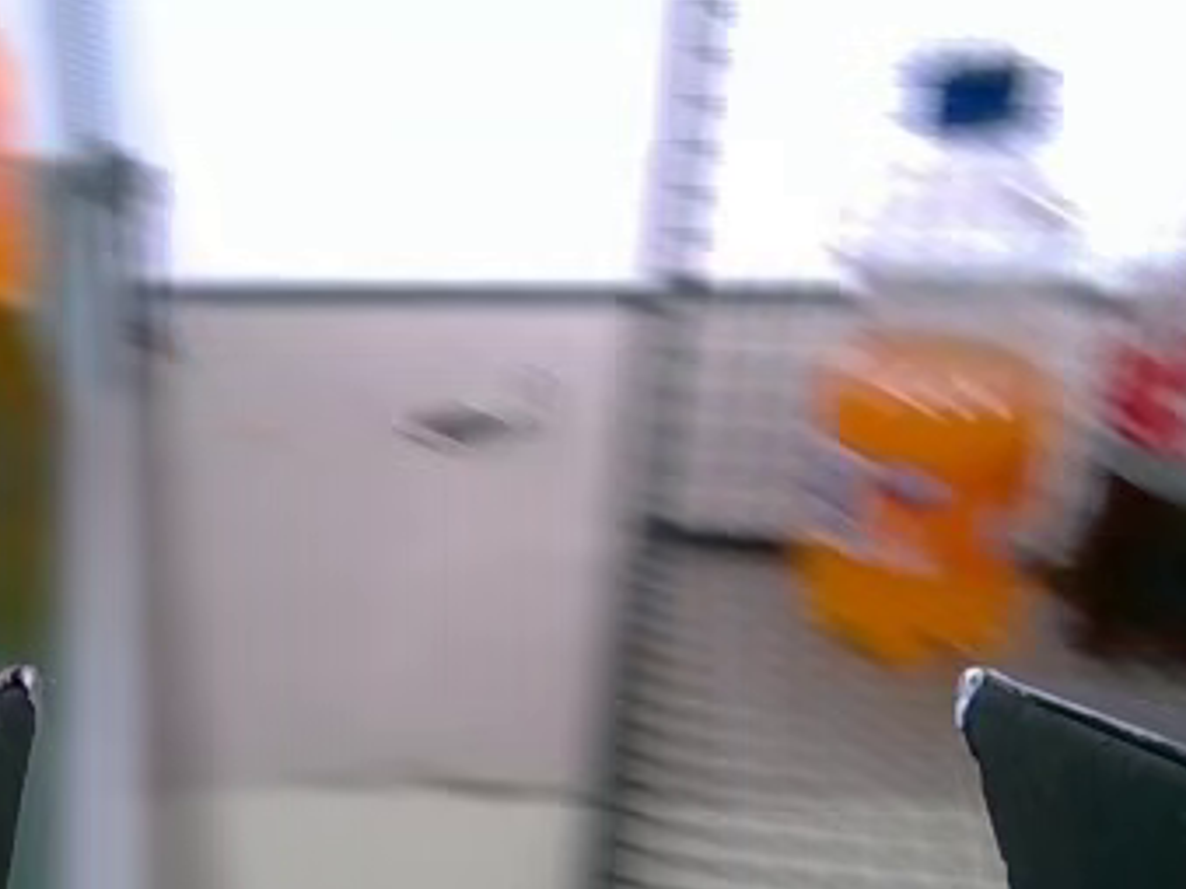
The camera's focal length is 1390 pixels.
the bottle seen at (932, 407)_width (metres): 0.054
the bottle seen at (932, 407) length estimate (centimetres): 15.7
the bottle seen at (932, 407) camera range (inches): 13.7
